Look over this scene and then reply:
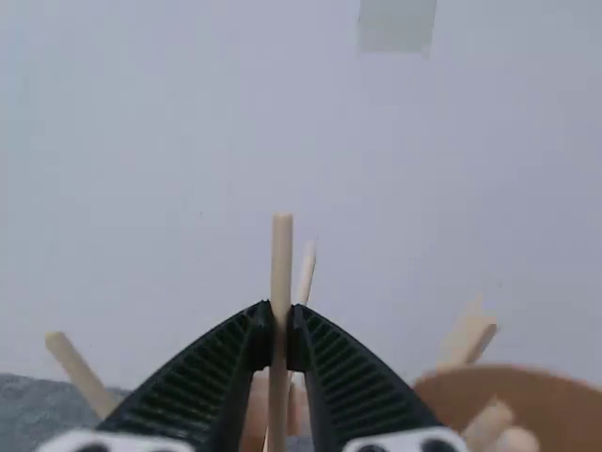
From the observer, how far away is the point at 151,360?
1.372 ft

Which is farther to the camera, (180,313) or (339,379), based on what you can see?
(180,313)

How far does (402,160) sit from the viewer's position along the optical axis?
329 mm

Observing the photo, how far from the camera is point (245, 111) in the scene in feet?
1.122

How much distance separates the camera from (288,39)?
323 millimetres

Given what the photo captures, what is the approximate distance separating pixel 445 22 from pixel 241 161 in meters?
0.185

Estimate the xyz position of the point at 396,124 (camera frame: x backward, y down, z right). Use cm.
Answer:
(-32.3, -7.7, 6.5)

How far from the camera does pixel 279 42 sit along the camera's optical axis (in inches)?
12.79

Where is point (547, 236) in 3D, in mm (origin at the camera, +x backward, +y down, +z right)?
(-323, 8, 180)

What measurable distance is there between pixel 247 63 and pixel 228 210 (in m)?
0.120

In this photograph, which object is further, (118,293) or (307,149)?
(118,293)

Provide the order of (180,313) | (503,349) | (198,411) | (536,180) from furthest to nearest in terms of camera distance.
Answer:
(180,313) → (503,349) → (536,180) → (198,411)

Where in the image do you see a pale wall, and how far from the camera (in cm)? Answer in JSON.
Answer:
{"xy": [301, 113], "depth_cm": 33.4}

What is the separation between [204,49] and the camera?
0.337 meters

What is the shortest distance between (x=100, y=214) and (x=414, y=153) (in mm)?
282

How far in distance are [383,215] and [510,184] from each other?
0.096 metres

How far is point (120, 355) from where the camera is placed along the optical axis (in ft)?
1.387

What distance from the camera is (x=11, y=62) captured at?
14.49 inches
